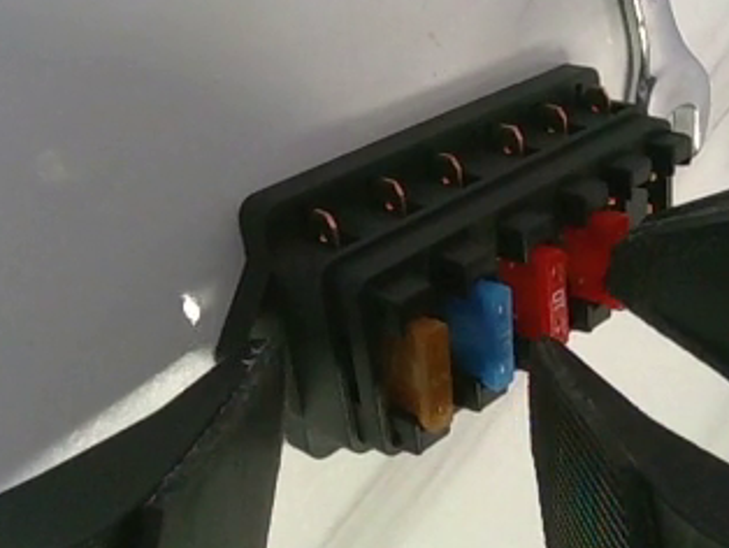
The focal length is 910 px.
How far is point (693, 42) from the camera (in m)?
0.247
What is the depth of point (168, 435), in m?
0.097
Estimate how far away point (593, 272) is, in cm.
17.1
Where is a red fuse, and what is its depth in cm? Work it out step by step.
Location: (588, 244)
Edges: (590, 301), (598, 213)
Size in the image = √((598 - 590)² + (301 - 213)²) = 88 px
Actual size ≈ 1.7 cm
Distance = focal length · actual size / size in the image = 910 · 1.7 / 88 = 17.6 cm
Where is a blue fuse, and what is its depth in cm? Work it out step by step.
Location: (481, 321)
Edges: (477, 282), (481, 382)
Size in the image = √((481 - 477)² + (382 - 282)²) = 100 px
Actual size ≈ 1.8 cm
Distance = focal length · actual size / size in the image = 910 · 1.8 / 100 = 16.4 cm
